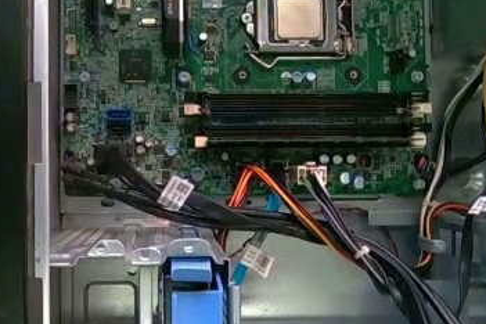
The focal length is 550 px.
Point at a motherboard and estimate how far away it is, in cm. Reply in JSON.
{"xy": [243, 4], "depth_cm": 36.5}
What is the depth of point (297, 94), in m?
0.358
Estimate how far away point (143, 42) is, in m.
0.364
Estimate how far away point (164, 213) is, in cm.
30.3
